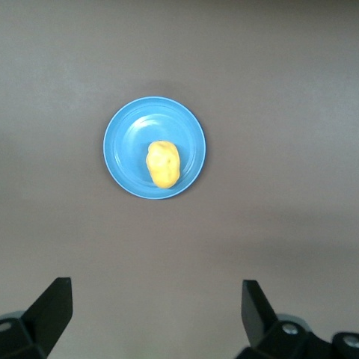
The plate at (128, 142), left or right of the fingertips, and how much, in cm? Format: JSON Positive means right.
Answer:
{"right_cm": -8.6}
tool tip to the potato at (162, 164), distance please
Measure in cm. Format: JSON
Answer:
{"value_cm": 38.4}
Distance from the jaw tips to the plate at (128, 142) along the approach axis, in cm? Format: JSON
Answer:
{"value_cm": 43.2}
